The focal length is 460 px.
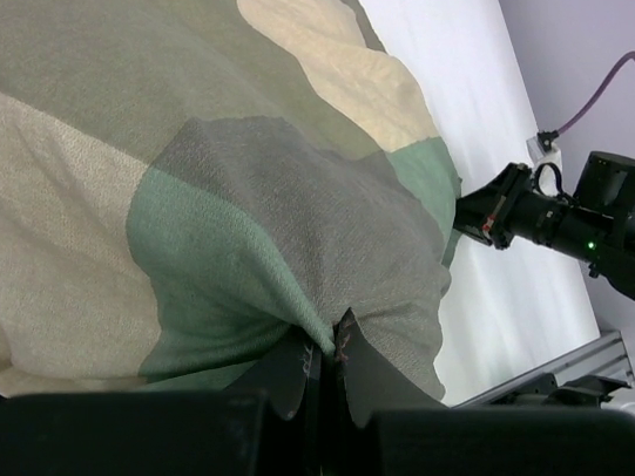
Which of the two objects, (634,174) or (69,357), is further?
(634,174)

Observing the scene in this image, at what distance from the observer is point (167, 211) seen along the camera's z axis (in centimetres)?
13.7

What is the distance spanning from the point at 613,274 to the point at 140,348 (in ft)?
1.567

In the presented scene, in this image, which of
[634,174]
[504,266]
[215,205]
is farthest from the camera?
[504,266]

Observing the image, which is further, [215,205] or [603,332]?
[603,332]

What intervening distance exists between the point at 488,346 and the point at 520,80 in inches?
19.55

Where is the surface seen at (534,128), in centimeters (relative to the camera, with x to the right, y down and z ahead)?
(38.9, -19.7, 81.9)

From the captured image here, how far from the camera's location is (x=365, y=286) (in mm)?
140

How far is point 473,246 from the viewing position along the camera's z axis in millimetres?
682

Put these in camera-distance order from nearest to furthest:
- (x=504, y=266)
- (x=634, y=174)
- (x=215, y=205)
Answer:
(x=215, y=205)
(x=634, y=174)
(x=504, y=266)

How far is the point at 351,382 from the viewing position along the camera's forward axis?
8.3 centimetres

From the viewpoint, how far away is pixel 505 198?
1.801ft

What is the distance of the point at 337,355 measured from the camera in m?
0.100

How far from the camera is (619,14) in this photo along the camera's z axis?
0.730m

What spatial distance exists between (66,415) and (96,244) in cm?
13.0

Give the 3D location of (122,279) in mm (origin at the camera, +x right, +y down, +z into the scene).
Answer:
(-64, 14, 150)

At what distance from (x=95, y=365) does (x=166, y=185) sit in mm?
66

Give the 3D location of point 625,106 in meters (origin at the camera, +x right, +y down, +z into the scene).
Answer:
(0.499, -0.214, 0.738)

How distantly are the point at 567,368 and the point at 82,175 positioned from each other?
774mm

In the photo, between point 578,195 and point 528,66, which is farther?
point 528,66

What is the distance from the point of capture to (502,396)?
0.627m

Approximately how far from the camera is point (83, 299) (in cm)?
15.4

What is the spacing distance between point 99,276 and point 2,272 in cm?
3.5
